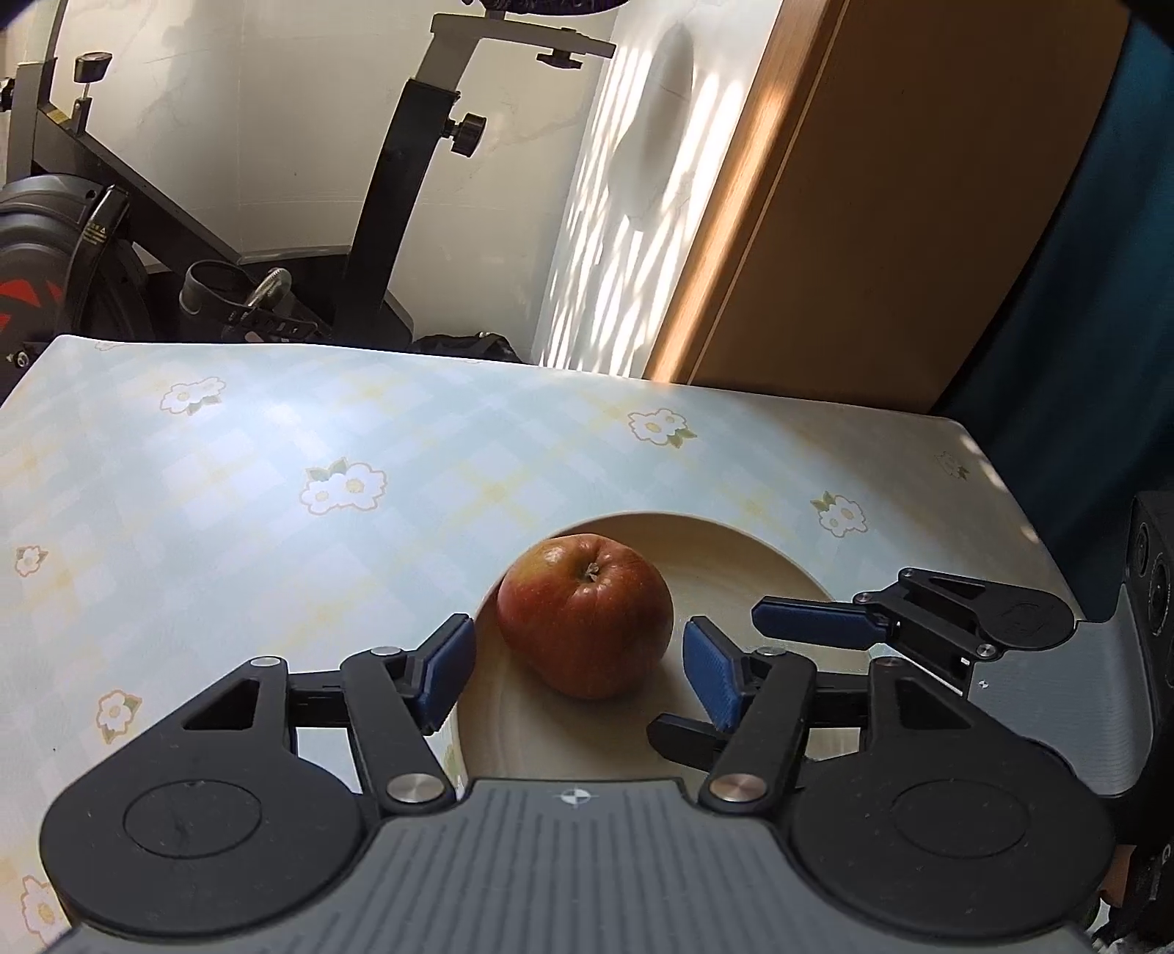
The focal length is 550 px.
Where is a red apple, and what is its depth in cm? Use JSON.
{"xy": [585, 607], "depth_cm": 18.6}
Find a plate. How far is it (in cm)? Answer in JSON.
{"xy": [515, 726], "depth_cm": 20.0}
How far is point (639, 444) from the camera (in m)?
0.339
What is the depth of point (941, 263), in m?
0.362
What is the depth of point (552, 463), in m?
0.311
